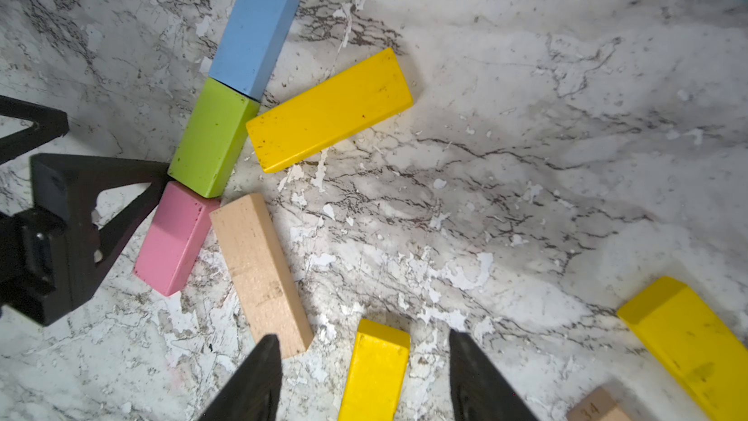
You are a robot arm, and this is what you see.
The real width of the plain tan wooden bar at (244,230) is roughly 3.3 centimeters.
